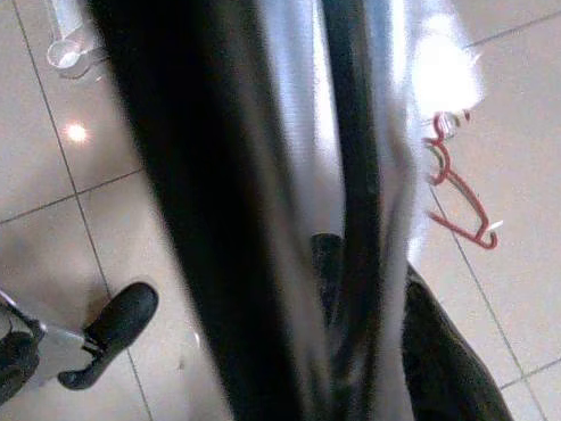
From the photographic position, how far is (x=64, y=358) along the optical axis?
0.58m

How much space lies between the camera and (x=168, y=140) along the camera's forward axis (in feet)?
0.30

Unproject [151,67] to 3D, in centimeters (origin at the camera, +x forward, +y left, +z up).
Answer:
(8.6, 2.3, 2.6)

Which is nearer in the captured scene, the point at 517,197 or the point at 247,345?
the point at 247,345

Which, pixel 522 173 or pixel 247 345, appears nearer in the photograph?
pixel 247 345

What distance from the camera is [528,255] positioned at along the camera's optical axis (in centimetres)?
72.8

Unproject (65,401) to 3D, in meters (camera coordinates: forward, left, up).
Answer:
(0.710, 0.327, -0.291)

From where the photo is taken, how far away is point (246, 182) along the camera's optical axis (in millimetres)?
95

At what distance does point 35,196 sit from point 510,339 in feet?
2.66

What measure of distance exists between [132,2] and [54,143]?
82.6 centimetres

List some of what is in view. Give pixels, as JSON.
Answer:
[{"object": "red hanger", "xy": [460, 199]}, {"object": "dark bar", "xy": [346, 126]}]

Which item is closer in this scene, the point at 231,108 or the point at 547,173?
the point at 231,108

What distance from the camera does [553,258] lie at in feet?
2.38

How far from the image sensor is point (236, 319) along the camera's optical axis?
9.4 centimetres

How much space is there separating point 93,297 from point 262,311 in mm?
726

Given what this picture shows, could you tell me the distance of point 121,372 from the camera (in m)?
0.71

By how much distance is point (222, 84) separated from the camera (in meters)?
0.09

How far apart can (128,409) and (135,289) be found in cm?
17.8
